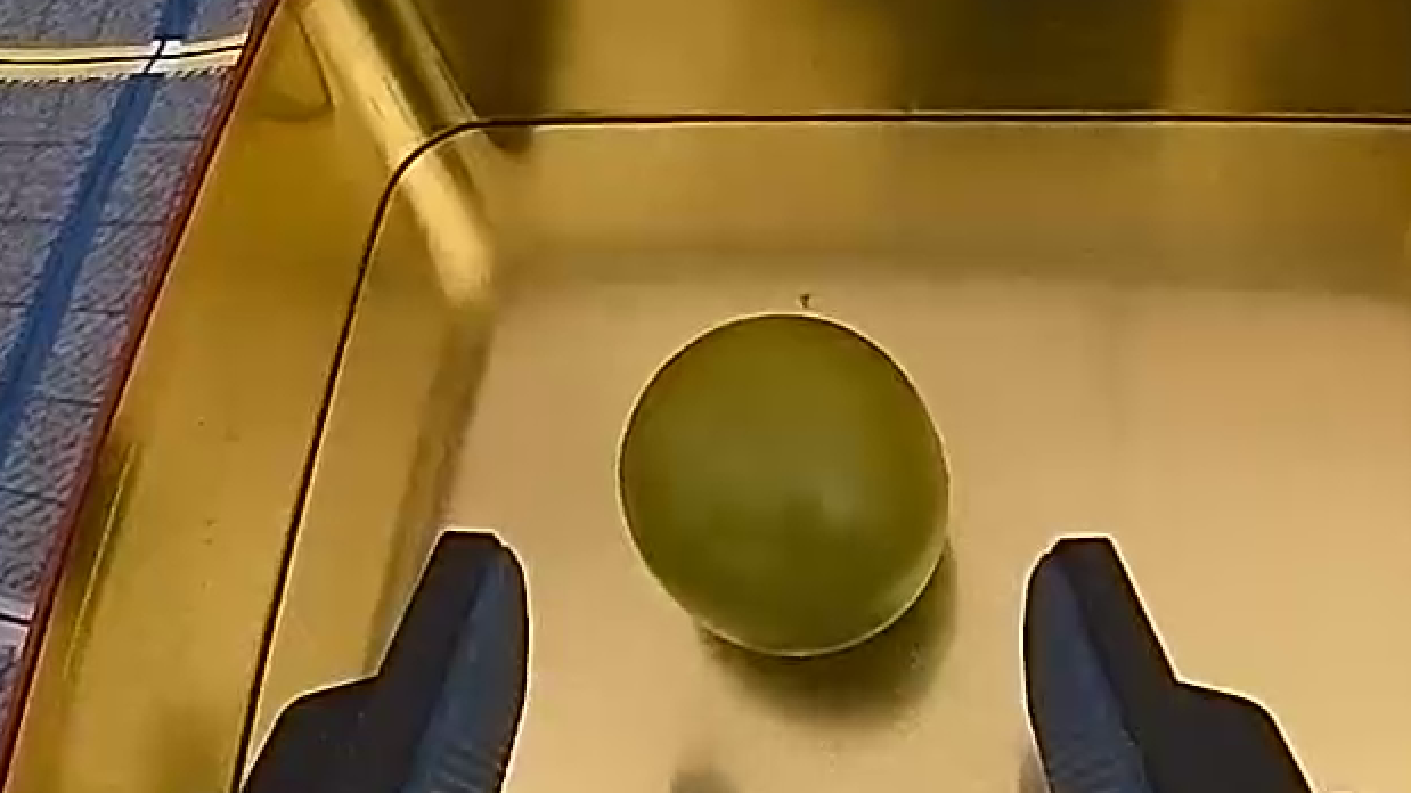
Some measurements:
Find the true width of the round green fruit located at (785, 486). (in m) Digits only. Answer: 0.035
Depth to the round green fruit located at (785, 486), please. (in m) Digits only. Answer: 0.143
